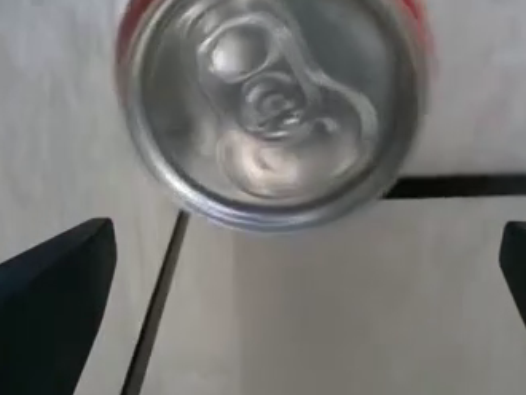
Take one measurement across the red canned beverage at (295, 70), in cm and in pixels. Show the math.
Real size ≈ 6.0 cm
Edges: (117, 70), (424, 70)
Apparent size = 424 - 117 = 307 px
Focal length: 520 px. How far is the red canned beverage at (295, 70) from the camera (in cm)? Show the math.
Distance = focal length * real size / apparent size = 520 * 6.0 / 307 = 10.2 cm
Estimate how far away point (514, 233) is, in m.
0.104
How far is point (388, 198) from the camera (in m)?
0.263
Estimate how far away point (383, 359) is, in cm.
31.3
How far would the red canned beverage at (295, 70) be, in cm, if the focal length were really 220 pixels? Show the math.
Distance = focal length * real size / apparent size = 220 * 6.0 / 307 = 4.3 cm
